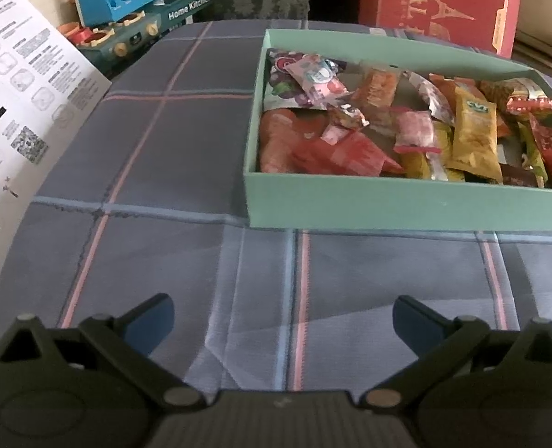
Q: Is the pink candy bag at (315, 78) nearer the camera than the mint-green box at (426, 202), or is it the reverse?
A: The mint-green box
Q: Can you tell me whether pixel (507, 326) or the yellow packet at (475, 133) is closer to the camera?
A: Pixel (507, 326)
Q: What's the depth of pixel (104, 284) in this frame? Roughly is fine.
A: Approximately 22 cm
Q: Which is at less depth: pixel (419, 221) or pixel (152, 30)?
A: Pixel (419, 221)
Q: Find the depth of pixel (249, 59). Roughly is fine.
A: Approximately 41 cm
Q: State how much farther from the camera pixel (122, 79) is than pixel (38, 349). Roughly is fine.
A: Approximately 33 cm
Q: What is the Euclidean distance between the mint-green box at (426, 202) and the yellow packet at (475, 133)? Roughly is fine.
A: Approximately 12 cm
